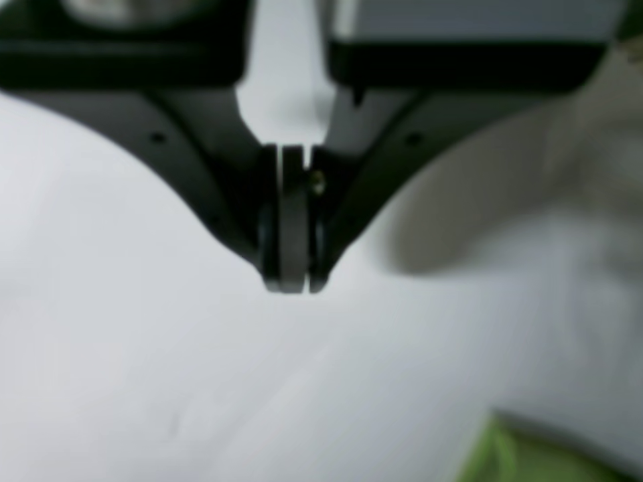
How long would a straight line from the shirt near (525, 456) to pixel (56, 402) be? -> About 0.253 m
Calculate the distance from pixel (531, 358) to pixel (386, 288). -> About 0.092 m
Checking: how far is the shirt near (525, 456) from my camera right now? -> About 0.219 m
